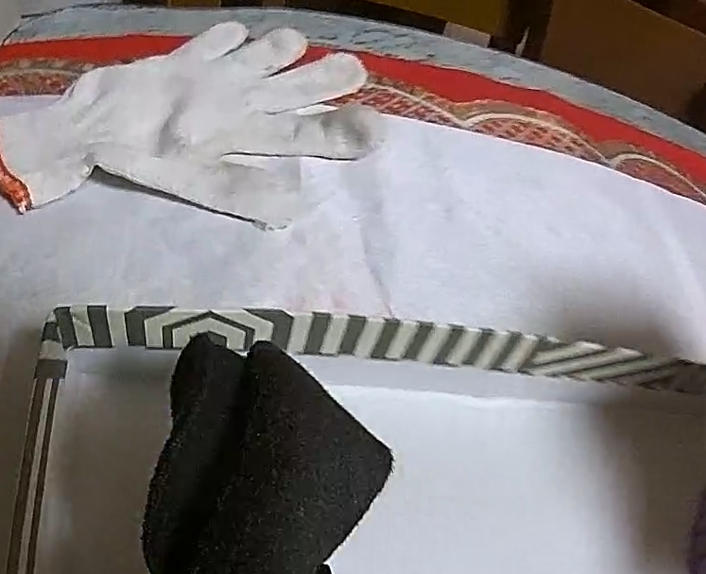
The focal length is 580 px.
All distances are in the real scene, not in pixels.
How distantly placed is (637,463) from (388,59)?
0.273 meters

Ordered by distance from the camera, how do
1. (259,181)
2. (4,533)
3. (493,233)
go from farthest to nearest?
(493,233) > (259,181) > (4,533)

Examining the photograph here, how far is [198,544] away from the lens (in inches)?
3.71

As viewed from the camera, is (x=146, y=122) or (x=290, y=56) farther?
(x=290, y=56)

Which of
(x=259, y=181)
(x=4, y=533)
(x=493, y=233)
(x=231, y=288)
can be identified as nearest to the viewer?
(x=4, y=533)

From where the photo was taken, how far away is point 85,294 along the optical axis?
7.55 inches

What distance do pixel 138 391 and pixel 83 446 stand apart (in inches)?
0.98

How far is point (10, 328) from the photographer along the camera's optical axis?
0.176 metres

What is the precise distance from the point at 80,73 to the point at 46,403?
0.221 meters

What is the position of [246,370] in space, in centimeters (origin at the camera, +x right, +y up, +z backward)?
(-2.3, -1.8, -12.2)

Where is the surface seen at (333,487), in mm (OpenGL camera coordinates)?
(-4, -40, -111)

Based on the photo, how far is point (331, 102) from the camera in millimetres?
301

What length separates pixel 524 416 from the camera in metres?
0.202

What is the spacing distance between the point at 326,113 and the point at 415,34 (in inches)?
6.61

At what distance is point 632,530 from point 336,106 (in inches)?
9.50

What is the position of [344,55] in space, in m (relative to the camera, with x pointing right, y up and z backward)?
(0.000, 0.130, -0.306)

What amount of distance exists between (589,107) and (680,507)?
0.302 metres

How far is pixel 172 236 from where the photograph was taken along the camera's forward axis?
0.711 feet

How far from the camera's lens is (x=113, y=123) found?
0.785 ft

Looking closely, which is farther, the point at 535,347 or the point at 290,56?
the point at 290,56

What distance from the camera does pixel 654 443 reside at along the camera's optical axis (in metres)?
0.213

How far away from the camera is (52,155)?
222 mm

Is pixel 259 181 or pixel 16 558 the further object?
pixel 259 181
